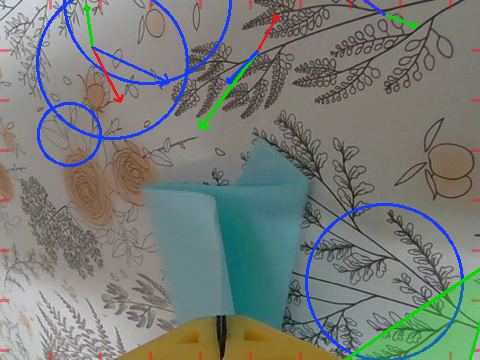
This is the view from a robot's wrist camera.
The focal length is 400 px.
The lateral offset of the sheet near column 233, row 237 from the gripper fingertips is 0.2 inches right.
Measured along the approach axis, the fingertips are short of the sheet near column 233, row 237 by 2.0 inches.
